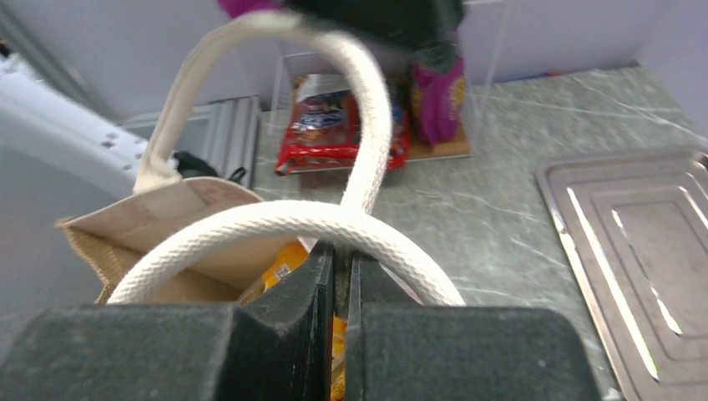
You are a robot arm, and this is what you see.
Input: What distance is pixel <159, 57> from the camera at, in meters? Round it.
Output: About 0.61 m.
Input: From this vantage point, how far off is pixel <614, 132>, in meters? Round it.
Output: About 0.57 m.
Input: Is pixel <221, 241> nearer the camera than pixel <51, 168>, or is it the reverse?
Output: Pixel <221, 241>.
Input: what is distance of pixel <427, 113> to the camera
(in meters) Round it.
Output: About 0.51 m.
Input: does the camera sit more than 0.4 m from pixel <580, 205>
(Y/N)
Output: Y.
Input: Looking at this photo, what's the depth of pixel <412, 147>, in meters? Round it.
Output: About 0.57 m.
